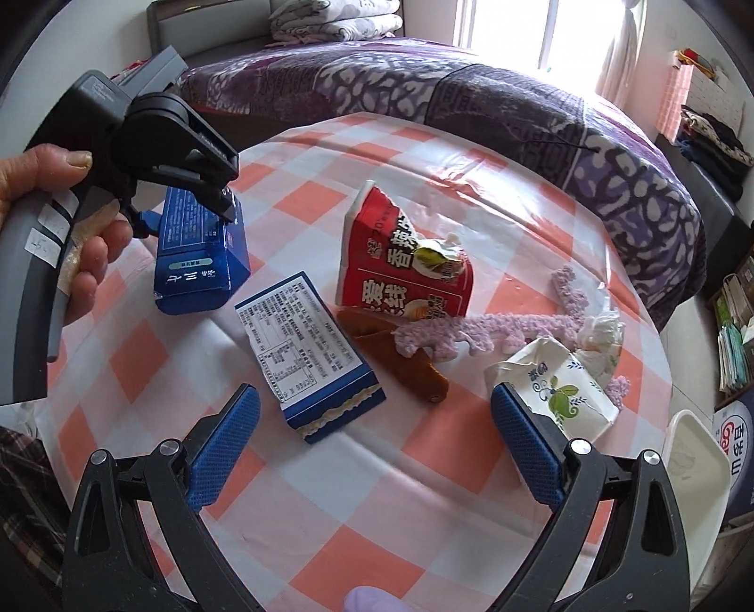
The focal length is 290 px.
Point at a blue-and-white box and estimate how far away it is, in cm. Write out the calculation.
Pixel: (307, 349)
Edges: (265, 379), (345, 336)
Apparent size = sqrt((345 - 265)**2 + (379 - 336)**2) = 91 px
Actual size ~ 5.5 cm
Depth = focal length * actual size / apparent size = 290 * 5.5 / 91 = 17.5 cm
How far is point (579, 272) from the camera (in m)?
0.233
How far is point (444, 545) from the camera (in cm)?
12.0
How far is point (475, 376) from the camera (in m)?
0.180
